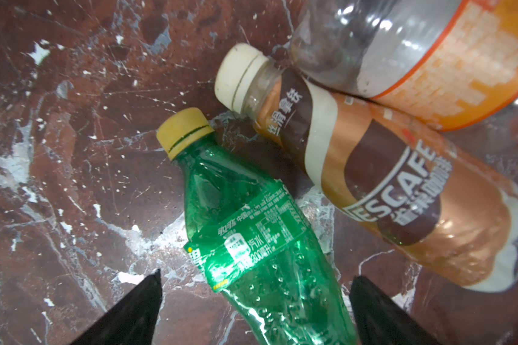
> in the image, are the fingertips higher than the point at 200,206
No.
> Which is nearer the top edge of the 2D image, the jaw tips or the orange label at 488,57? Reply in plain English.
The orange label at 488,57 is closer to the top edge than the jaw tips.
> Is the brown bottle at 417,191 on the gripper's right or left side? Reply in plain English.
In the photo, the brown bottle at 417,191 is found to the right of the gripper.
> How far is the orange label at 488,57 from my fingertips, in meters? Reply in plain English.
The straight-line distance between the gripper tips and the orange label at 488,57 is 0.124 m.
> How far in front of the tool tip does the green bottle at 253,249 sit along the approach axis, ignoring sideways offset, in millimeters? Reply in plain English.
Ignoring sideways offset, the green bottle at 253,249 is ahead of the fingertips along the gripper's pointing direction by 20 mm.
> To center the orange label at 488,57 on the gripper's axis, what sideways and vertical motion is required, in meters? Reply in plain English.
The alignment correction needed for the orange label at 488,57 in the gripper's own frame is 0.085 m right and 0.088 m up.
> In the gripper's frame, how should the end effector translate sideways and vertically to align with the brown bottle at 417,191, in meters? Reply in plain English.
In the gripper's frame, pointing the fingers straight at the brown bottle at 417,191 calls for a shift of 0.068 m right and 0.041 m up.
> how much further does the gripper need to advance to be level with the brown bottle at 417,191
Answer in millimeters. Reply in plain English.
The fingertips would come level with the brown bottle at 417,191 after a forward move of 10 mm.
